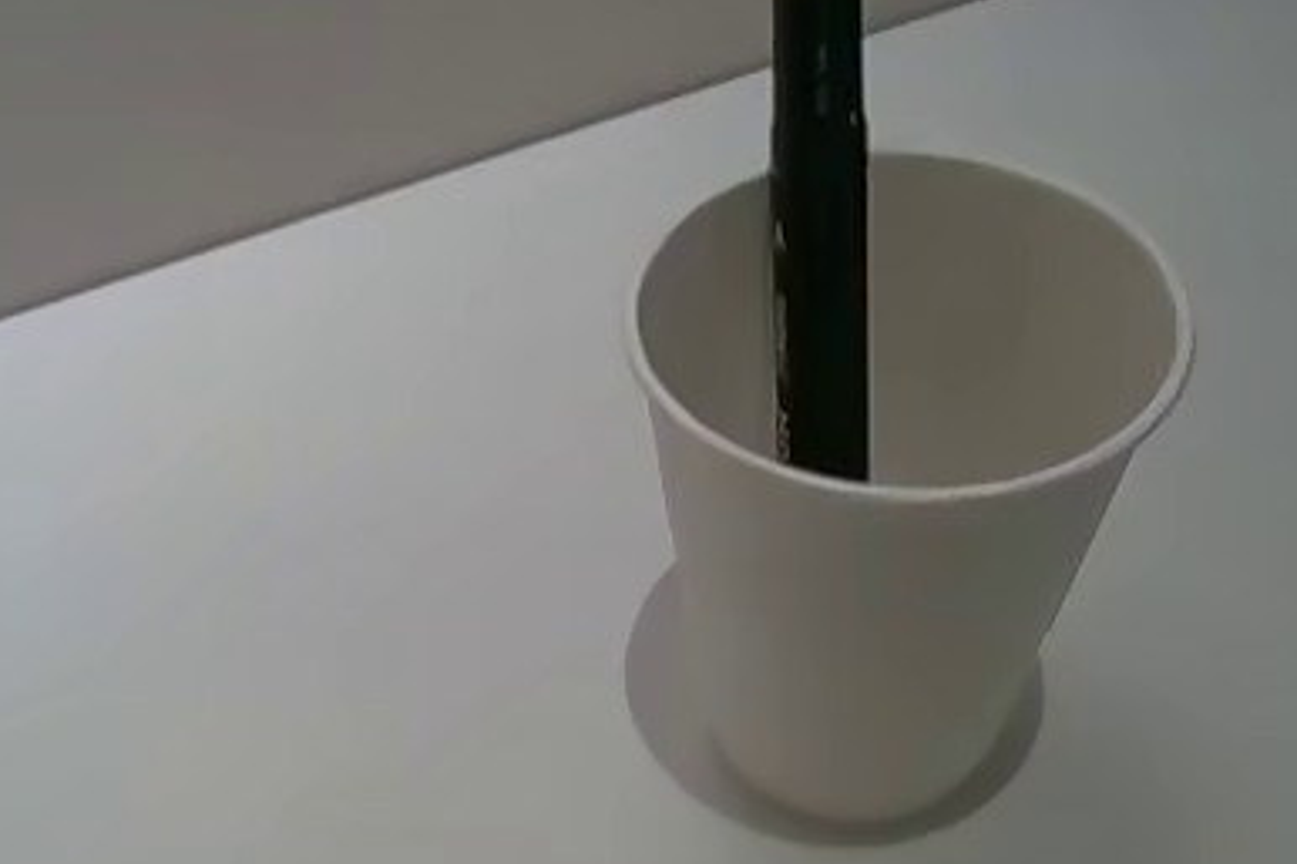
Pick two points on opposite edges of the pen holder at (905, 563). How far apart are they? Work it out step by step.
True span ≈ 12.0 cm
Edge pixels: (704, 720), (1002, 167)
Span in pixels = √((1002 − 704)² + (720 − 167)²) = 628 px
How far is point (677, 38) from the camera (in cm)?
46.4
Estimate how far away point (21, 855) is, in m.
0.279
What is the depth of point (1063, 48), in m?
0.472
